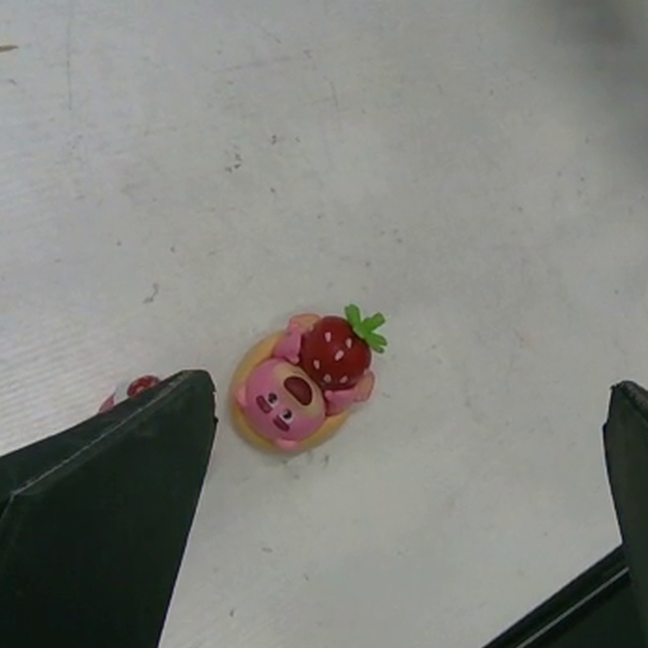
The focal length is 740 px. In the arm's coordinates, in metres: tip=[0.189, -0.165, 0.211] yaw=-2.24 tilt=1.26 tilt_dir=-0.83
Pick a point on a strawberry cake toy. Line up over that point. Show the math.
Strawberry cake toy: pixel (295, 385)
Spot straight below the gripper: (219, 483)
Error right in the image ≈ 0.020 m
Error up in the image ≈ 0.038 m
Image right, in the arm's axes = (cos(yaw), sin(yaw)) = (cos(-2.24), sin(-2.24)) = (-0.620, -0.784)
Image up, in the arm's axes = (-sin(yaw), cos(yaw)) = (0.784, -0.620)
Move = error right · image right + error up · image up = 0.020 · (-0.620, -0.784) + 0.038 · (0.784, -0.620) = (0.017, -0.039) m
Goal = tip + move = (0.189, -0.165) + (0.017, -0.039) = (0.206, -0.204) m
Distance to move = √(0.017² + (-0.039)²) = 0.043 m
Lined up already (within 0.02 m)? 0.043 ≥ 0.02, so no
